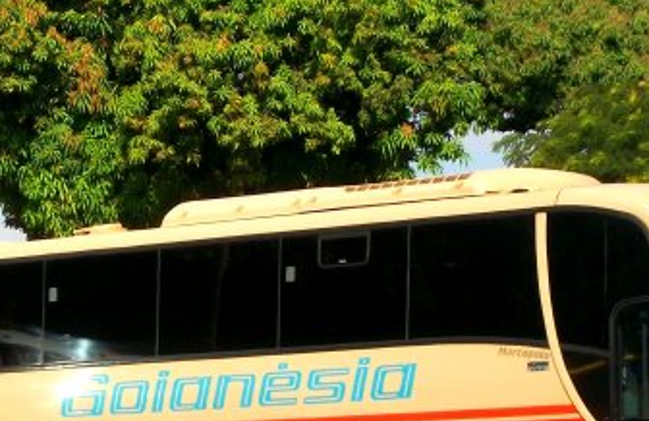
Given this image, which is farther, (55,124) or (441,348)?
(55,124)

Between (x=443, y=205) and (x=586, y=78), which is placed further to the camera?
(x=586, y=78)

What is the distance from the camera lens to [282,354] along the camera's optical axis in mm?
20810

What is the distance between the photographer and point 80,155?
130 ft

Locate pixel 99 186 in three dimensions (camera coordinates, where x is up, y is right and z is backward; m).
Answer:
(0.39, -3.61, -39.54)

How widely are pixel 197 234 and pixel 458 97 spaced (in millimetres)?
19151

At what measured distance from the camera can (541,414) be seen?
62.7 feet

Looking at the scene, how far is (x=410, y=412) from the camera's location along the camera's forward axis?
19.9 m

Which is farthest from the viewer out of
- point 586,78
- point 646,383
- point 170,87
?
point 586,78

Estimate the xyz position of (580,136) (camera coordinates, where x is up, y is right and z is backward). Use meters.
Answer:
(1.33, 4.56, -43.88)

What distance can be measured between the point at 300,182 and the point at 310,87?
1.78 metres

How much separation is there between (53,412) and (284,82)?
17239 mm

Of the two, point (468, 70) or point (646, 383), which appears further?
point (468, 70)

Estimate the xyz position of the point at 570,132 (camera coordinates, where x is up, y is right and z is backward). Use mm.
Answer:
(1401, 4411, -44074)

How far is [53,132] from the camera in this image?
39.3 m

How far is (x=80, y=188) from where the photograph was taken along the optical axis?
129ft

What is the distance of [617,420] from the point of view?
1868cm

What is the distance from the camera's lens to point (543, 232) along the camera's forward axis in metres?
19.4

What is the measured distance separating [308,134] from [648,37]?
10.9 m

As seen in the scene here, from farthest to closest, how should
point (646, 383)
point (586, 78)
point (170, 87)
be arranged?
point (586, 78), point (170, 87), point (646, 383)

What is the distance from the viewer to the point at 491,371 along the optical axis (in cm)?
1947

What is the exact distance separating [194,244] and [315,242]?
1362 millimetres

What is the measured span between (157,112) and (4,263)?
52.2 ft
